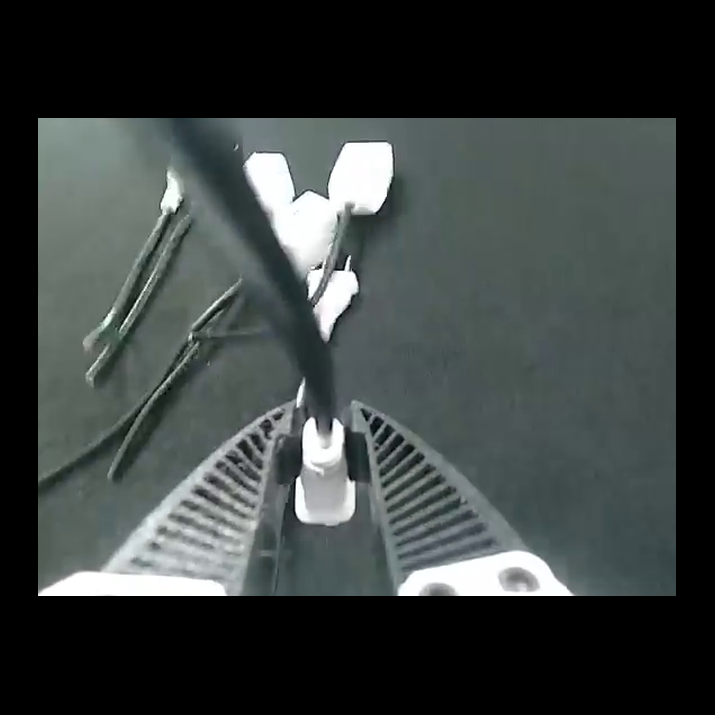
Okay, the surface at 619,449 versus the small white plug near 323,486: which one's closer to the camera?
The small white plug near 323,486 is in front.
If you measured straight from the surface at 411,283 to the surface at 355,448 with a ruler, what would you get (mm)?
I get 153 mm.
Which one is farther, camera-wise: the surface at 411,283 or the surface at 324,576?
I think the surface at 411,283.
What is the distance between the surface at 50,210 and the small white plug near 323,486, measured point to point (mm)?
They're about 316 mm apart.
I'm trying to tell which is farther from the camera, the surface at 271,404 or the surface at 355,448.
Looks like the surface at 271,404.
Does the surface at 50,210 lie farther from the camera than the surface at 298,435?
Yes.
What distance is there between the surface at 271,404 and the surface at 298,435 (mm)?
Just about 108 mm.
